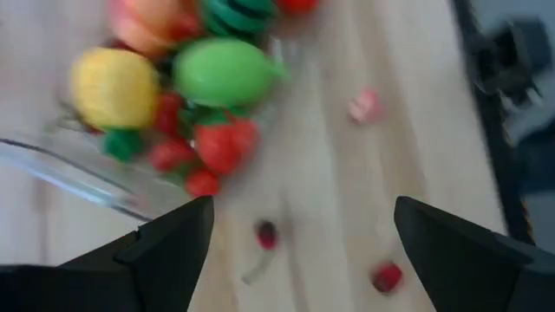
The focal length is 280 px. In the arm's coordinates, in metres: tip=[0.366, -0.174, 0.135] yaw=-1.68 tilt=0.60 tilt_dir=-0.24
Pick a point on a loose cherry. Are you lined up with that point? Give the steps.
Loose cherry: pixel (267, 233)
Spot straight below the gripper: (280, 218)
Error right in the picture ≈ -0.011 m
Error up in the picture ≈ -0.011 m
Picture right, in the arm's axes = (cos(yaw), sin(yaw)) = (cos(-1.68), sin(-1.68)) = (-0.109, -0.994)
Picture up, in the arm's axes = (-sin(yaw), cos(yaw)) = (0.994, -0.109)
Move = error right × picture right + error up × picture up = -0.011 × (-0.109, -0.994) + (-0.011) × (0.994, -0.109) = (-0.010, 0.012) m
Target = tip + move = (0.366, -0.174) + (-0.010, 0.012) = (0.356, -0.162) m
Distance to move = √((-0.010)² + 0.012²) = 0.016 m
Lined up (within 0.02 m)? 0.016 < 0.02, so yes
